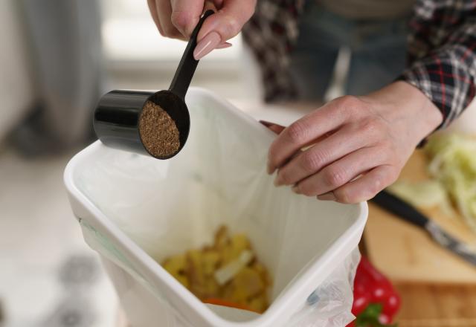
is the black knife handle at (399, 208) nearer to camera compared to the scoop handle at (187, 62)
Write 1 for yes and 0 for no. 0
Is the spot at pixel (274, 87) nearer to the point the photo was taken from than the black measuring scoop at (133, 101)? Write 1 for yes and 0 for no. 0
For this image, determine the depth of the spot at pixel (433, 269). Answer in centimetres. 73.5 centimetres
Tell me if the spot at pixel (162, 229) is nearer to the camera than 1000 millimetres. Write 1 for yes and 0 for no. 1
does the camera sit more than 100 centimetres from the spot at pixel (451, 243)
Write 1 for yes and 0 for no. 0
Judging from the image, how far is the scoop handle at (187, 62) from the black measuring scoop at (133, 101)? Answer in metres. 0.057 metres
